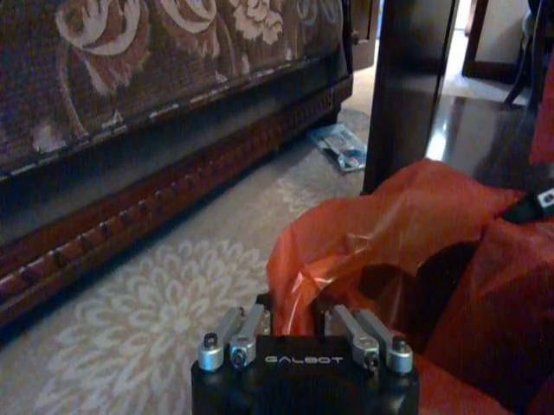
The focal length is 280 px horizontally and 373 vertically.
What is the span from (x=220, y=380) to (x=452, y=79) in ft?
8.974

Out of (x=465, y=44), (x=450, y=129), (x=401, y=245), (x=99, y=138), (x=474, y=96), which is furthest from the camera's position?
(x=465, y=44)

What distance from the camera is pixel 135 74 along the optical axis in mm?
448

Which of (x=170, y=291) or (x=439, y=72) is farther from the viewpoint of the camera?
(x=439, y=72)

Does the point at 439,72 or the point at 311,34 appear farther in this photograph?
the point at 439,72

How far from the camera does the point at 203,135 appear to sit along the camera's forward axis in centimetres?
70.0

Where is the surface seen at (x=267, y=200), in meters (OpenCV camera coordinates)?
(-0.042, -0.024, 0.878)

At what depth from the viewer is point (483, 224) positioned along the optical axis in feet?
0.881

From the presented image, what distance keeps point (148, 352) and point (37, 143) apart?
0.297 m

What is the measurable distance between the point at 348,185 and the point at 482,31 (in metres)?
2.099

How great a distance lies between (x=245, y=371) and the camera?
0.398 ft

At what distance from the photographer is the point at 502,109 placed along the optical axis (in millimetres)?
1722

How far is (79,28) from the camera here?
1.251ft

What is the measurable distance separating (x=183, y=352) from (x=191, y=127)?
375 millimetres

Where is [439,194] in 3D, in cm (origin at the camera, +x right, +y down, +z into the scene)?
(14.7, -1.1, 26.3)

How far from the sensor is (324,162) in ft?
3.572

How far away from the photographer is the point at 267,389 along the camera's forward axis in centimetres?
11.3
